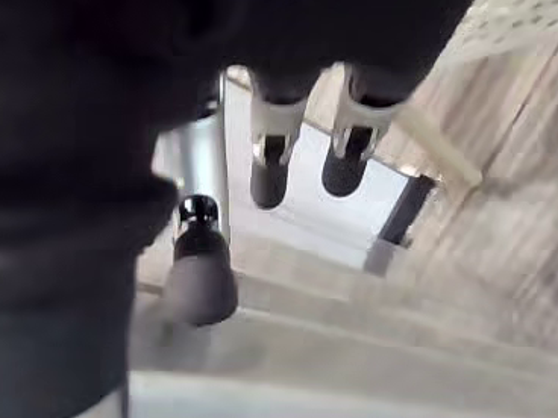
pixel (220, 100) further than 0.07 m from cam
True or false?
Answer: true
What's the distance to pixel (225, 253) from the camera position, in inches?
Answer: 4.6 in
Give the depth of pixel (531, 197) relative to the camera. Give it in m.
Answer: 0.672 m
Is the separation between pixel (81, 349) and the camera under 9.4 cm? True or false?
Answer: true
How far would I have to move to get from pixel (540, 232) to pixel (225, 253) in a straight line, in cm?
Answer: 65.4 cm
